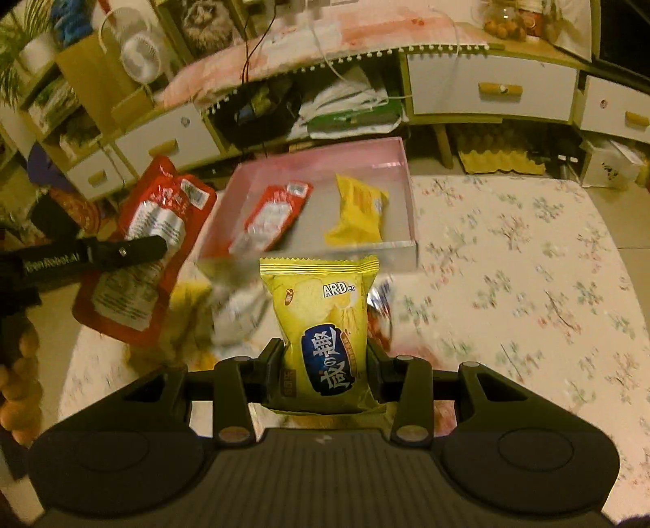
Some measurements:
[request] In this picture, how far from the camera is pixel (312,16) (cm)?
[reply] about 67.2 centimeters
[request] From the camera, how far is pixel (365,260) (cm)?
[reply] about 15.1 centimeters
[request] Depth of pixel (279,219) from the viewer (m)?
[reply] about 0.391 meters
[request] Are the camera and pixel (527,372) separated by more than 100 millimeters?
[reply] yep
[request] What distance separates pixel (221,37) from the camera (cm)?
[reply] about 70.4 centimeters
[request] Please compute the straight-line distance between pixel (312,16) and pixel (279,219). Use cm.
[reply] about 77.7 centimeters
